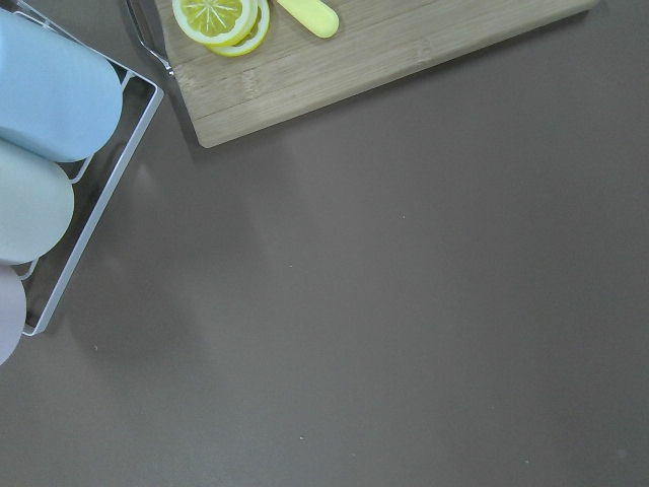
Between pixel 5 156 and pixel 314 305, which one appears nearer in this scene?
pixel 5 156

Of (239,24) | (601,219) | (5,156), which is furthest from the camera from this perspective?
(601,219)

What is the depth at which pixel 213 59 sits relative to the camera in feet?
1.193

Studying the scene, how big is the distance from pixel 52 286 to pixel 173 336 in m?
0.108

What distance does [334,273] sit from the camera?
38.7 centimetres

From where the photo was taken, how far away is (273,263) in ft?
1.271

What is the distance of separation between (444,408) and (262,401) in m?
0.151

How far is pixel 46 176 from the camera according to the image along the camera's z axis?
11.43 inches

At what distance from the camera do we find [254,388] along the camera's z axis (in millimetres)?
392

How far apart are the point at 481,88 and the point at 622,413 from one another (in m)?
0.290

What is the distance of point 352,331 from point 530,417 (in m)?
0.164

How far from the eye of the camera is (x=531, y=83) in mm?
376

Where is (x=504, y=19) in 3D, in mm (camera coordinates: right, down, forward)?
(137, -173, 360)

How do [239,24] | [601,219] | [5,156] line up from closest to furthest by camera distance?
[5,156], [239,24], [601,219]

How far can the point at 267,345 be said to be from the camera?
0.391 metres

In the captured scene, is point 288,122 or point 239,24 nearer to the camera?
point 239,24

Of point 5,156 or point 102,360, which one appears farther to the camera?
point 102,360

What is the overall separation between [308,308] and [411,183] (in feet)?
0.434

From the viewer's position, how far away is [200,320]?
39.1cm

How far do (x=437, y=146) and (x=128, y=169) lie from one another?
25.2 centimetres

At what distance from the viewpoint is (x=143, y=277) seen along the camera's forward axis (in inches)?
15.36

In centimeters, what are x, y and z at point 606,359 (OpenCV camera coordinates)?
(23.1, 9.3, 38.5)

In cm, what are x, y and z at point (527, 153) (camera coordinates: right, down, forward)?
(16.3, -7.4, 37.9)
